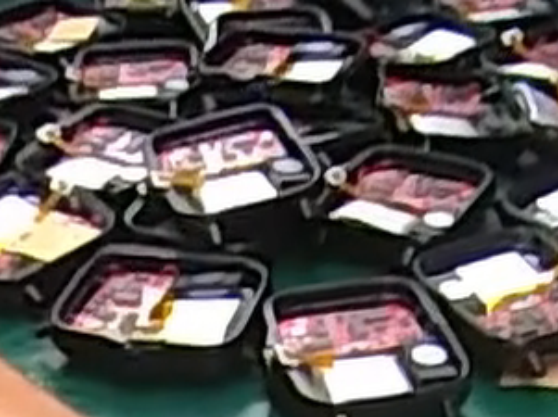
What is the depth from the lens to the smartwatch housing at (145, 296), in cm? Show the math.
Opposite edges: (65, 286), (255, 308)
True size across the view ~ 4.1 cm
Size in pixels = sqrt((255 - 65)**2 + (308 - 286)**2) = 191 px
Focal length ~ 1410 px
Distance = focal length * true size / size in pixels = 1410 * 4.1 / 191 = 30.3 cm
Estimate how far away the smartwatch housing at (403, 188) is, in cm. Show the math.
Opposite edges: (323, 174), (475, 208)
True size across the view ~ 3.8 cm
Size in pixels = sqrt((475 - 323)**2 + (208 - 174)**2) = 156 px
Distance = focal length * true size / size in pixels = 1410 * 3.8 / 156 = 34.3 cm
